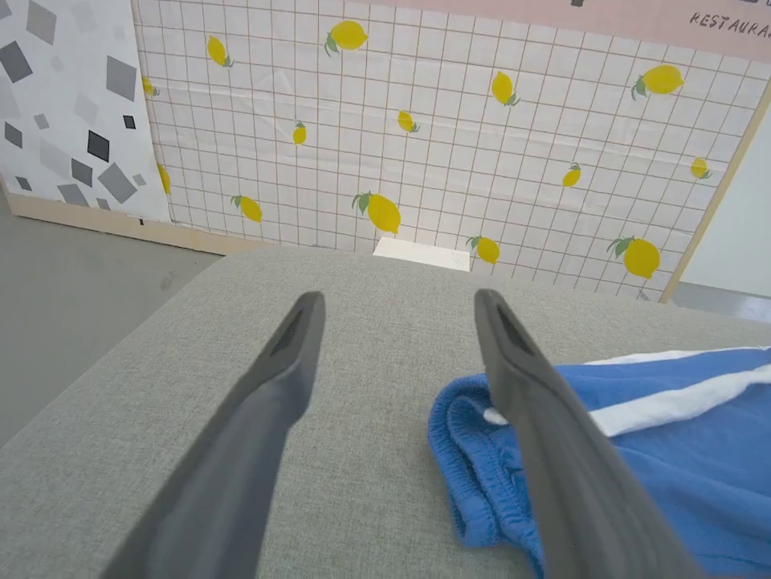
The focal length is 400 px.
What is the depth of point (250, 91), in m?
0.839
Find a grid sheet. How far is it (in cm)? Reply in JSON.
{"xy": [469, 162], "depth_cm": 83.0}
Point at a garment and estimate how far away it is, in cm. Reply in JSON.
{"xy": [761, 461], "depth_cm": 22.2}
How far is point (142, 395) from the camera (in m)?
0.263
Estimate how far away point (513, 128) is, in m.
0.783
